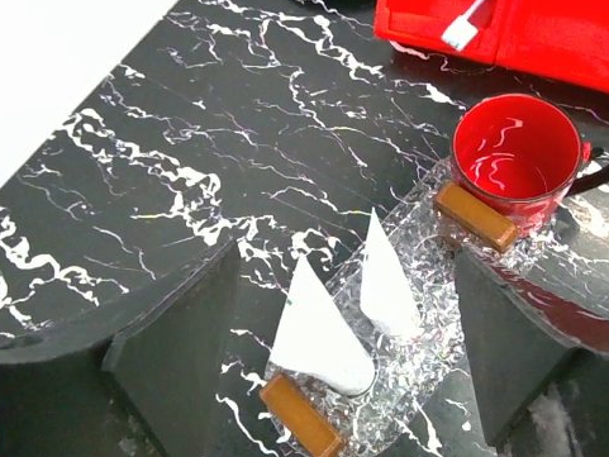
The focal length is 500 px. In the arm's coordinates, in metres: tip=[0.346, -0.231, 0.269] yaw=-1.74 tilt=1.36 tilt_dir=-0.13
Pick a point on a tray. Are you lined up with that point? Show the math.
Tray: pixel (419, 371)
Spot straight below the gripper: (397, 359)
Offset right in the picture ≈ 0.013 m
Offset up in the picture ≈ -0.007 m
Picture right, in the arm's axes = (cos(yaw), sin(yaw)) = (cos(-1.74), sin(-1.74)) = (-0.168, -0.986)
Picture up, in the arm's axes = (-sin(yaw), cos(yaw)) = (0.986, -0.168)
Move = offset right · picture right + offset up · picture up = 0.013 · (-0.168, -0.986) + (-0.007) · (0.986, -0.168) = (-0.009, -0.012) m
Goal = tip + move = (0.346, -0.231) + (-0.009, -0.012) = (0.337, -0.243) m
Distance to move = √((-0.009)² + (-0.012)²) = 0.015 m
Lined up (within 0.02 m)? 0.015 < 0.02, so yes
